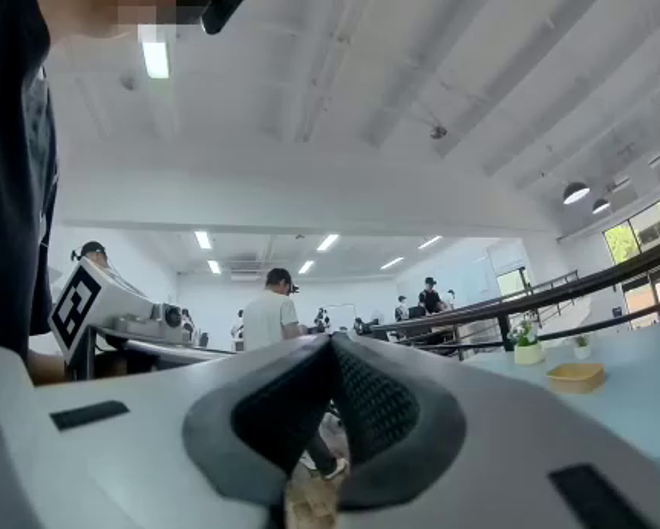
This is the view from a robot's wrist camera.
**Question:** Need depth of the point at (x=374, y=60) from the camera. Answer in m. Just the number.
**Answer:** 1.92

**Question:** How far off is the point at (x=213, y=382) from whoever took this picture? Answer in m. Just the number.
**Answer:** 0.07

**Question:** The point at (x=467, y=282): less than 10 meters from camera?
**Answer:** Yes.

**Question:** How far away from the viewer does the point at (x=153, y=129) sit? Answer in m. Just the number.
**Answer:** 2.18

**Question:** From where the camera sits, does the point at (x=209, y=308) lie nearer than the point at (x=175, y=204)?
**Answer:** No.

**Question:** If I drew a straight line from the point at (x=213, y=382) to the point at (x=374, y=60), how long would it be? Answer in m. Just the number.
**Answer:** 2.96

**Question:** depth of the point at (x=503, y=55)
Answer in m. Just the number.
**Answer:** 1.78

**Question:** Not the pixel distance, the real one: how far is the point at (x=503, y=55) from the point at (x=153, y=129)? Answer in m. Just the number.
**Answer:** 4.62

